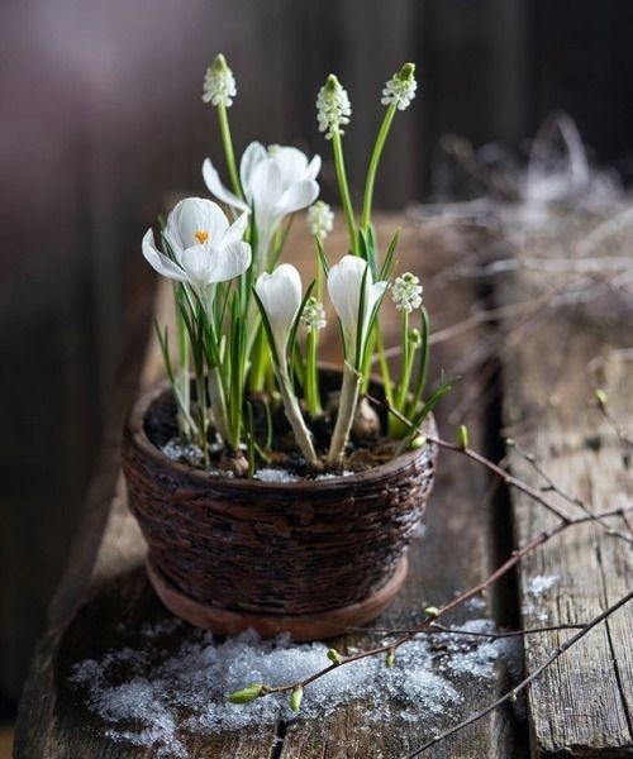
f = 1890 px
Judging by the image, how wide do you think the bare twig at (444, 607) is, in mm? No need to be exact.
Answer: Approx. 4 millimetres.
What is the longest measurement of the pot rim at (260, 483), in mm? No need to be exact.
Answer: Approx. 169 millimetres.
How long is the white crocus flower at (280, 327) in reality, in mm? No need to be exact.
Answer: Approx. 101 millimetres.
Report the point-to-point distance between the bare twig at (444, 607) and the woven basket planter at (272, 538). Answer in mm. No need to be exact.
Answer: Approx. 102 millimetres.
